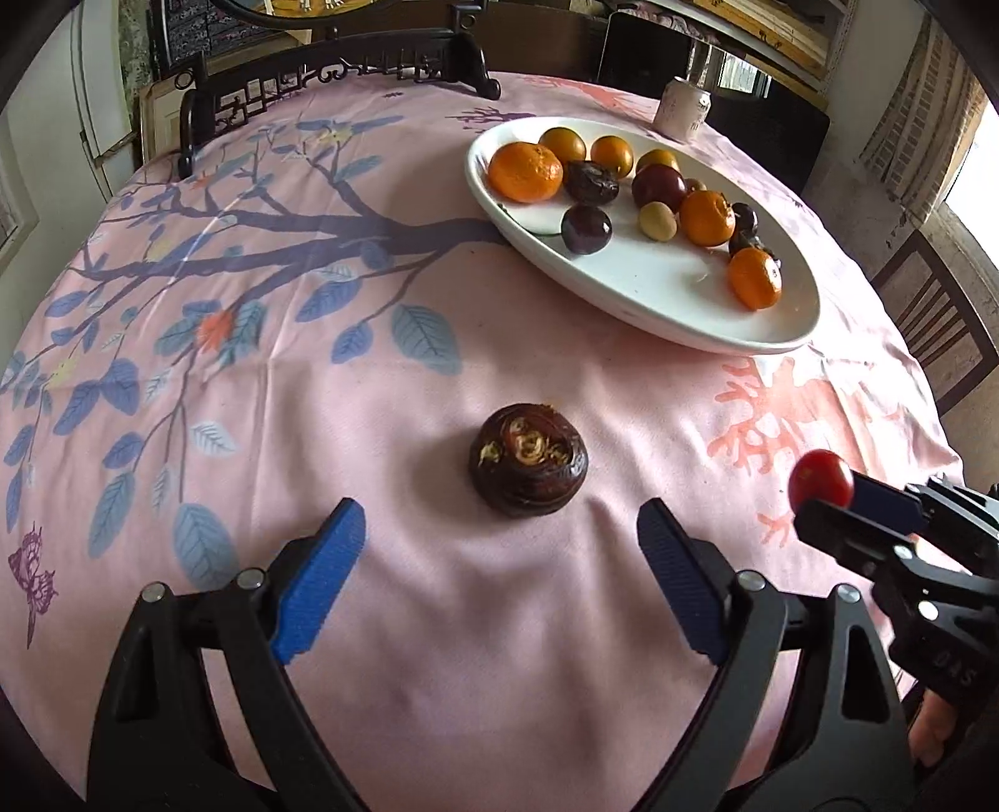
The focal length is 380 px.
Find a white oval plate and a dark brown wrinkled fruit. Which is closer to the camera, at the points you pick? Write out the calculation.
White oval plate: pixel (667, 288), depth ~ 19.6 cm
Dark brown wrinkled fruit: pixel (529, 461), depth ~ 12.1 cm
Compare the depths: 12.1 < 19.6
Closer to the camera: dark brown wrinkled fruit
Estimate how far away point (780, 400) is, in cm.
17.5
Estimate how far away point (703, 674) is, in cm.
10.1
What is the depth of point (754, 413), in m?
0.167
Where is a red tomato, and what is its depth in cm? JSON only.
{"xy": [820, 475], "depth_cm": 10.4}
